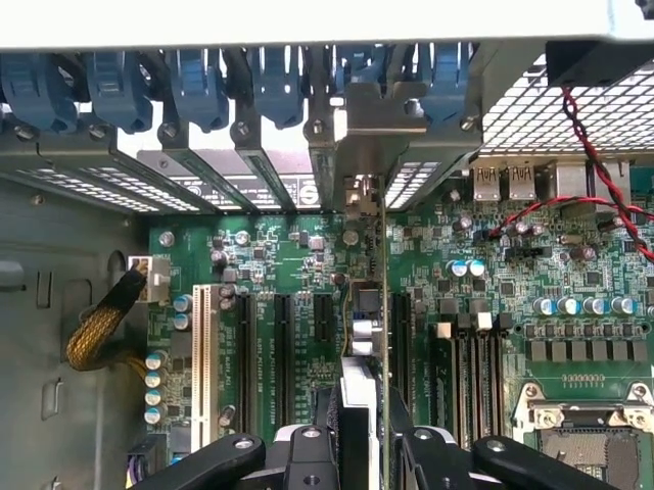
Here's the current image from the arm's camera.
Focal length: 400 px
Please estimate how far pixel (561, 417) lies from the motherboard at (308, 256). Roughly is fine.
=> 16 cm
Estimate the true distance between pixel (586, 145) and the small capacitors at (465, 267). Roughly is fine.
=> 11 cm
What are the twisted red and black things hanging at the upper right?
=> Thin electrical wires
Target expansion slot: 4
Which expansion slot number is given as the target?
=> The target is expansion slot 4.
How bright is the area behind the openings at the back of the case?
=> It is very bright and looks washed out to white.
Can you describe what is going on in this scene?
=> The view looks down into an open computer case with a green circuit board inside. A black gripper reaches in from the bottom, close to a card standing upright in the middle of the board. Blue plastic clips line the back of the case, and there are cables on both sides.
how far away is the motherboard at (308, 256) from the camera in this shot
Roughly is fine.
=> 22 cm
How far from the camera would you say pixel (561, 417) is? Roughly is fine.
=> 20 cm
